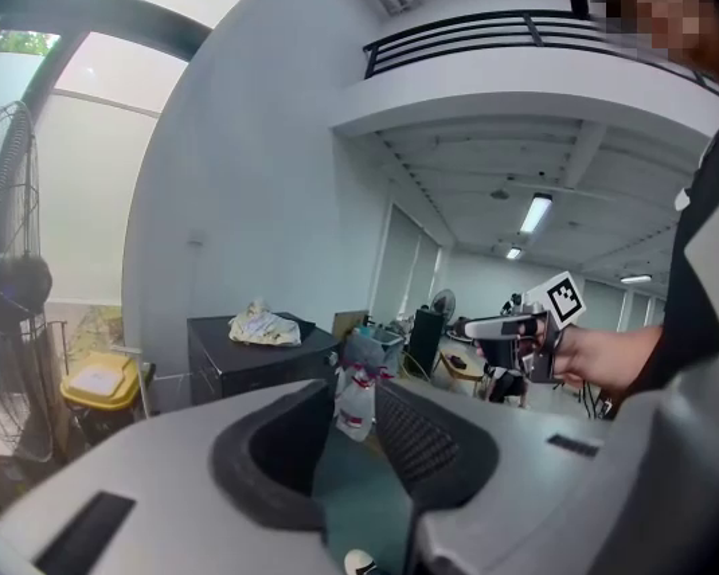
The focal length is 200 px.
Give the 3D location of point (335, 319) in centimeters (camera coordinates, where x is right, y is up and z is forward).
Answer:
(-25.0, -33.0, 206.6)

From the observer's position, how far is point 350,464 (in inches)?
42.28

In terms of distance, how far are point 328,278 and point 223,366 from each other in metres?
1.398

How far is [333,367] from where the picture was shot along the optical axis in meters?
0.933

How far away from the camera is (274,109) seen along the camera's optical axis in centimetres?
105.6

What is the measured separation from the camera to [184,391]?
0.810m

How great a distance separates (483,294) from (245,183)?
18.501 feet

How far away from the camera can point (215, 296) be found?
107.5 cm

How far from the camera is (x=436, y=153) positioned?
199.8 centimetres

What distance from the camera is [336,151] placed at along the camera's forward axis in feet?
5.296

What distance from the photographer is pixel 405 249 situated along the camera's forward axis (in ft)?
11.954

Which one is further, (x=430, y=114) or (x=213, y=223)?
(x=430, y=114)

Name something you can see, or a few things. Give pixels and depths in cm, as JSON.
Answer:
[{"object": "machine", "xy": [256, 358], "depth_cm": 63.9}]

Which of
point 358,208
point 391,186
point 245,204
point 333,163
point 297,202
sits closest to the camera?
point 245,204

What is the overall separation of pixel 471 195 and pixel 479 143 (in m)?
1.341

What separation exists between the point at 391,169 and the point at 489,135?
1198mm

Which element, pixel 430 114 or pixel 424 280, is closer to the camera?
pixel 430 114

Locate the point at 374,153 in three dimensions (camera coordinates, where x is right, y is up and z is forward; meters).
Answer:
(0.174, 1.460, 1.955)
